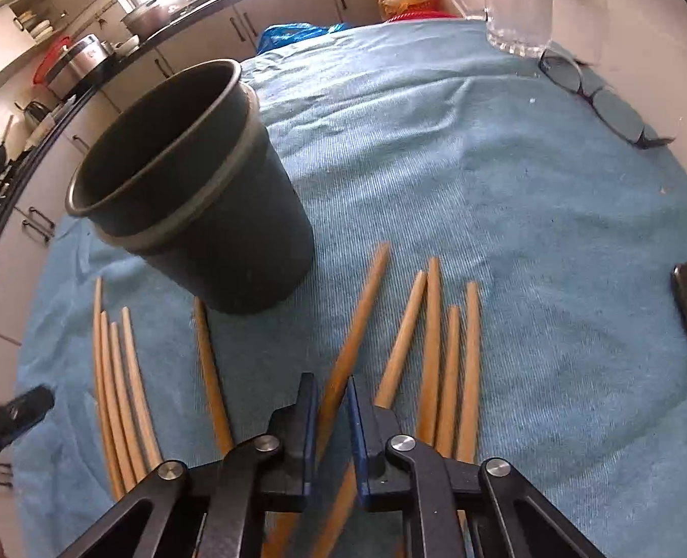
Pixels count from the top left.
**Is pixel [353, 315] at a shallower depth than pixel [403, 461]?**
no

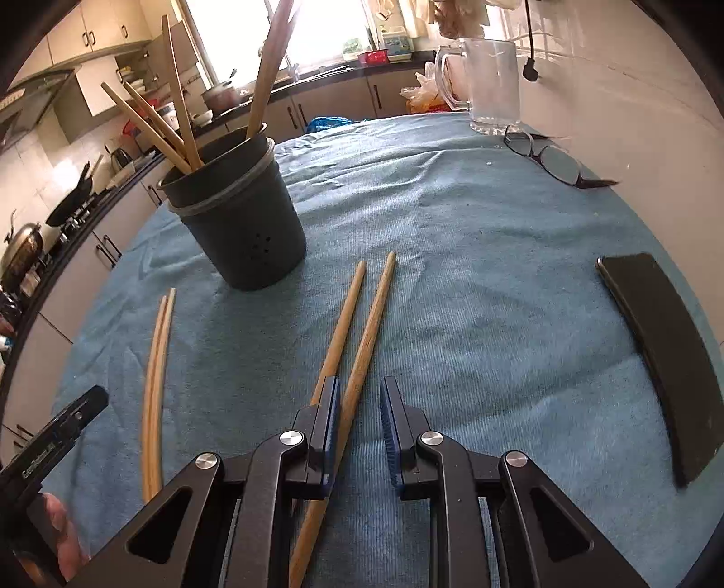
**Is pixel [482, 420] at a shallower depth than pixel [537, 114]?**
yes

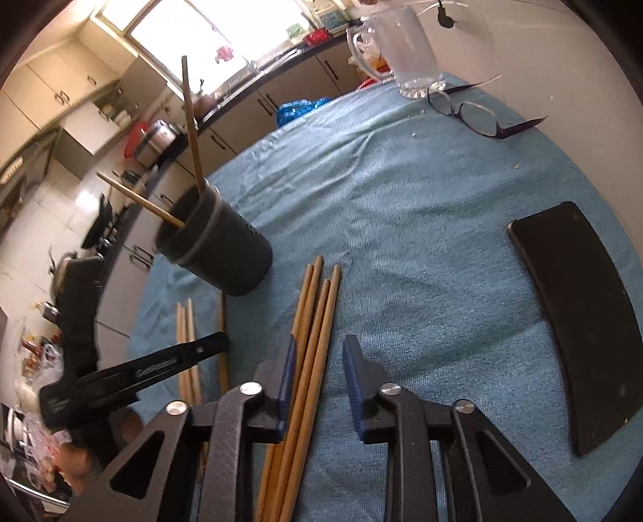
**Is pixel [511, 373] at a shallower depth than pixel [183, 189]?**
yes

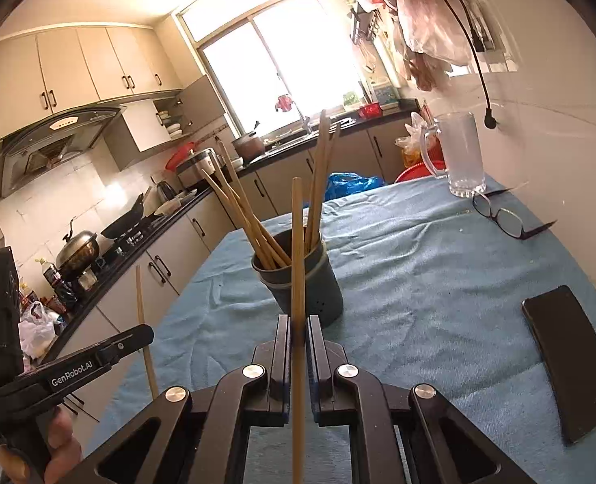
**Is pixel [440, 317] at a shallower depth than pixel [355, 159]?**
yes

